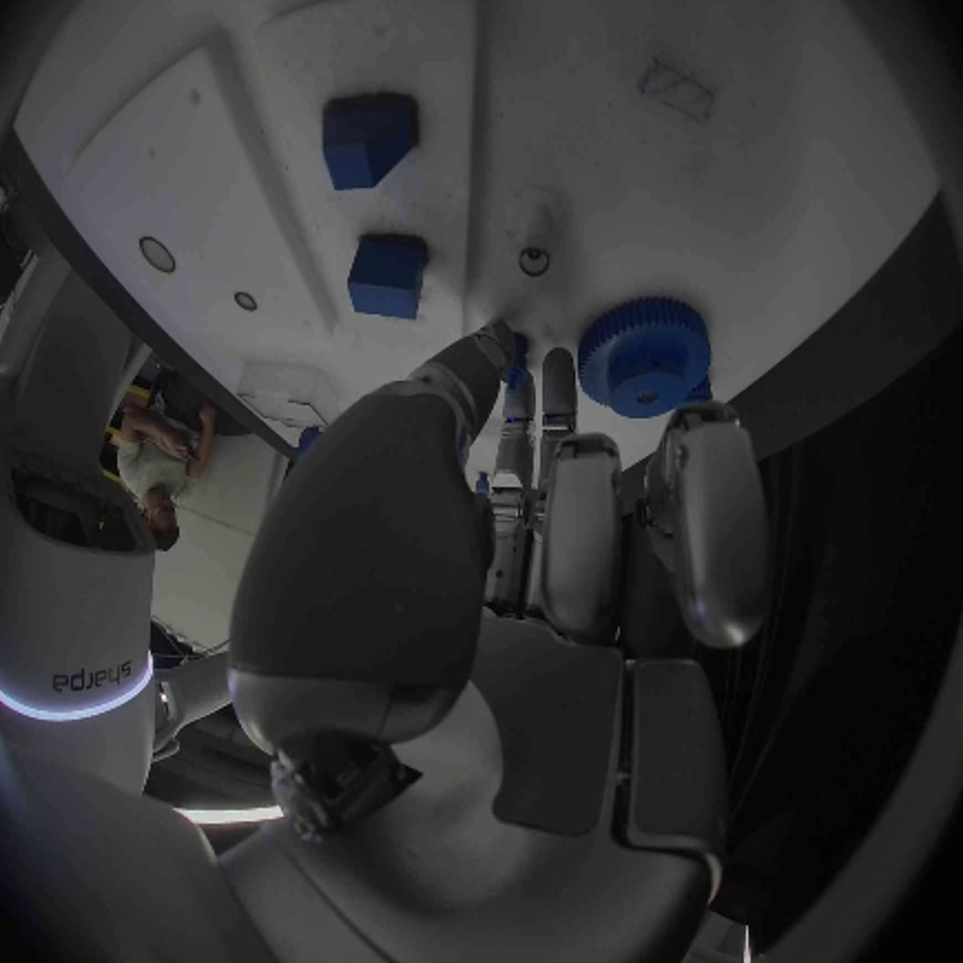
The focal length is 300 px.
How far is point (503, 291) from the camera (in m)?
0.11
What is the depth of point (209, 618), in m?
1.45
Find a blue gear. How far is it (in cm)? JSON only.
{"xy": [645, 357], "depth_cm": 10.9}
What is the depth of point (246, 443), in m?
1.75
